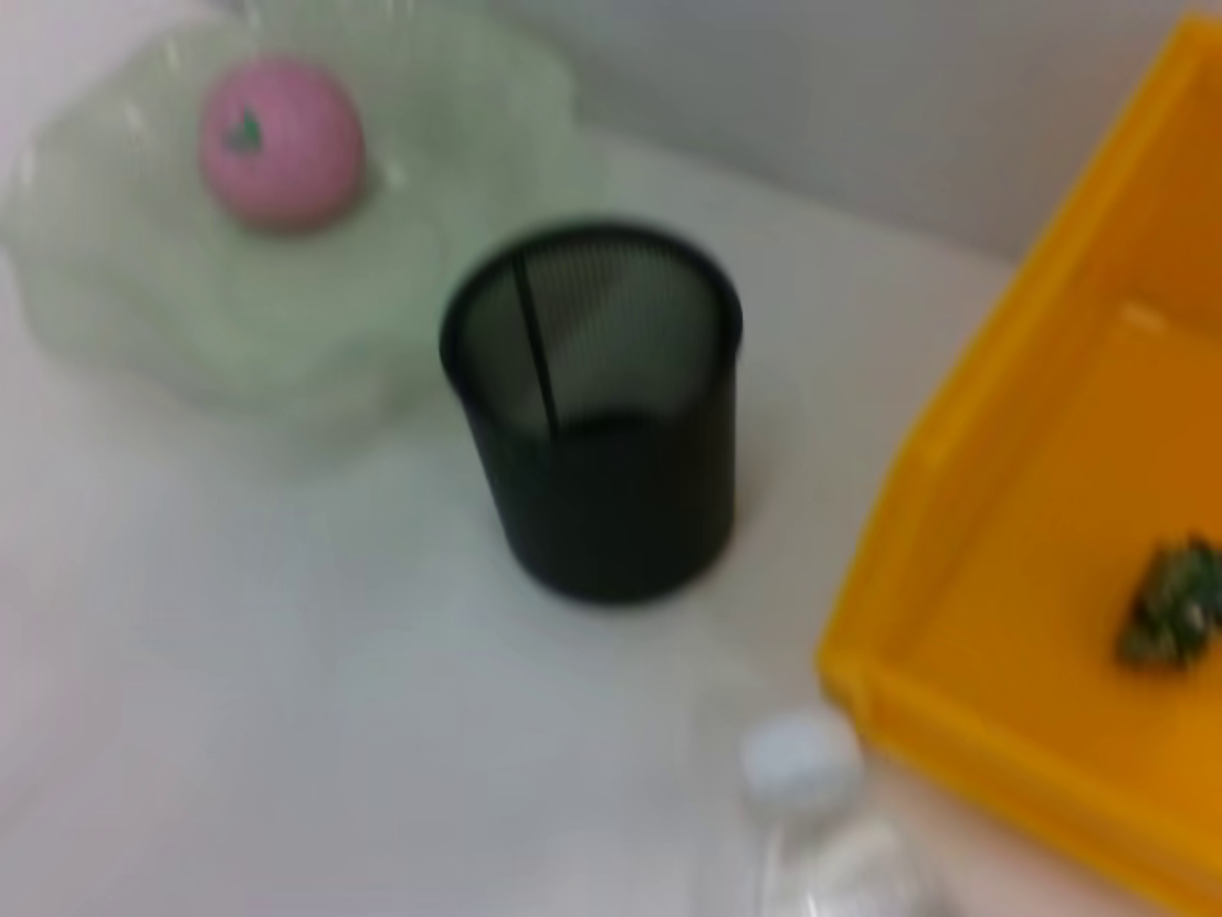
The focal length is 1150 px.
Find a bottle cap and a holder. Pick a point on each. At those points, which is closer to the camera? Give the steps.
Bottle cap: pixel (802, 755), depth ≈ 34.1 cm
Holder: pixel (602, 440), depth ≈ 30.0 cm
Depths: 30.0 < 34.1
Closer: holder
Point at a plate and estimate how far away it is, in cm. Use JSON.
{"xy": [115, 251], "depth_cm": 42.3}
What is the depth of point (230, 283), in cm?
44.4
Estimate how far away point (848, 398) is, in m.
0.41
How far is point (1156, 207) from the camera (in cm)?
37.8
